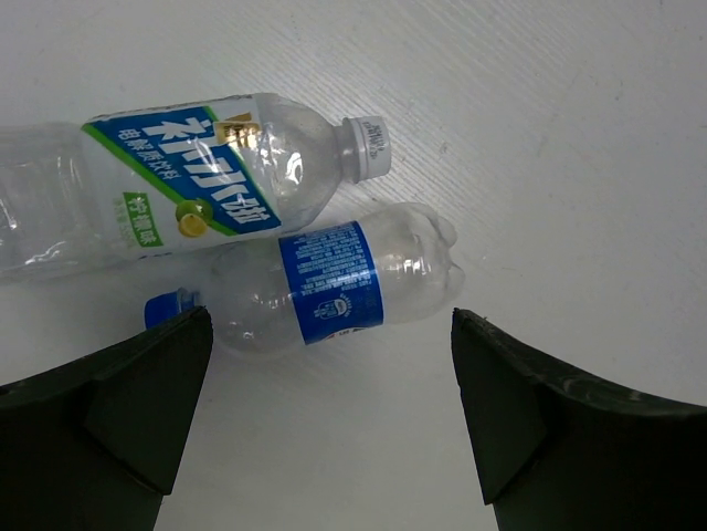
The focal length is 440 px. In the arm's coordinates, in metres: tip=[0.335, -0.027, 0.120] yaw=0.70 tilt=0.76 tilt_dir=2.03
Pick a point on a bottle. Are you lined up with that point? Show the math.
Bottle: at (130, 185)
Spot straight below the gripper: (308, 289)
Gap right in the picture: about -0.071 m
Gap up in the picture: about 0.046 m
Picture right, in the arm's axes = (cos(yaw), sin(yaw)) = (cos(0.70), sin(0.70)) = (0.765, 0.644)
Picture up, in the arm's axes = (-sin(yaw), cos(yaw)) = (-0.644, 0.765)
Move = gap right * picture right + gap up * picture up = -0.071 * (0.765, 0.644) + 0.046 * (-0.644, 0.765) = (-0.084, -0.011) m
Goal = tip + move = (0.335, -0.027) + (-0.084, -0.011) = (0.251, -0.038) m
Distance to move = sqrt((-0.084)^2 + (-0.011)^2) = 0.085 m
Lined up (within 0.02 m)? 0.085 >= 0.02, so no
